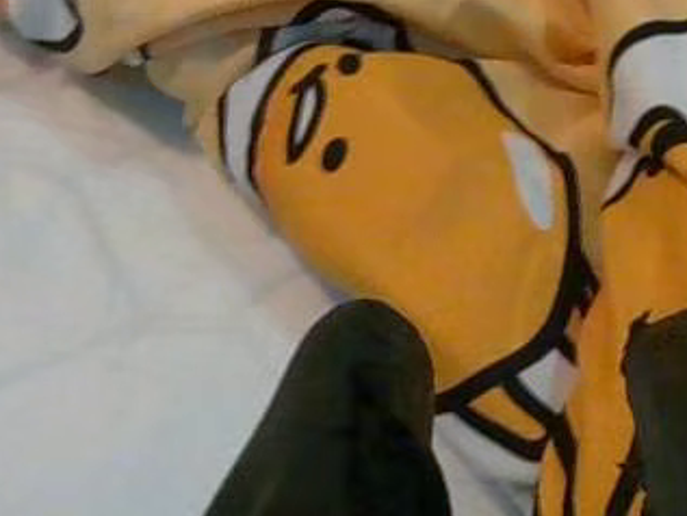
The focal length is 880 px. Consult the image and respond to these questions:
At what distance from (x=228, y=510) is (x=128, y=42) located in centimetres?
30.1

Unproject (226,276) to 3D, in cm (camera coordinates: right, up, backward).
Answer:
(-4.0, -0.6, -31.2)

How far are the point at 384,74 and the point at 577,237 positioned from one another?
89 millimetres

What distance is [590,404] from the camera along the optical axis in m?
0.211

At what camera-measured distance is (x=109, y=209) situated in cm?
35.2

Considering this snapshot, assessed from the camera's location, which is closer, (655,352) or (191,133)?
(655,352)

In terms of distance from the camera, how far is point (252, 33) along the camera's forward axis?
32.7cm

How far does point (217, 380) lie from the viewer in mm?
280

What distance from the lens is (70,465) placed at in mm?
270

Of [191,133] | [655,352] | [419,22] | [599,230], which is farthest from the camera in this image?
[191,133]

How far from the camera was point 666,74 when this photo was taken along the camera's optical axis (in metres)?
0.250

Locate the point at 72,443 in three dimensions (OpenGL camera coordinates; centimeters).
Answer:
(-8.0, -5.5, -27.5)

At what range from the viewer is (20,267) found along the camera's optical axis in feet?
1.099

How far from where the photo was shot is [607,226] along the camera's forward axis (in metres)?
0.241

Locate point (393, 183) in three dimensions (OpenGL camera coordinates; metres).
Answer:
(0.015, 0.023, -0.269)

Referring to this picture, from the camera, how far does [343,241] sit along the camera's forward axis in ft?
0.887

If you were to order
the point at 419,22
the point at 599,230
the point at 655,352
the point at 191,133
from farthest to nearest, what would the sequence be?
the point at 191,133, the point at 419,22, the point at 599,230, the point at 655,352

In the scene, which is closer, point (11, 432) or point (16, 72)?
point (11, 432)

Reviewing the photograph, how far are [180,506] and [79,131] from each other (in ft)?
0.659

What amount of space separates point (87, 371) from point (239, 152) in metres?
0.087

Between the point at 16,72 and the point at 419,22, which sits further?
the point at 16,72

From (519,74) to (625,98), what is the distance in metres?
0.065

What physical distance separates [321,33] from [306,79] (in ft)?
0.097
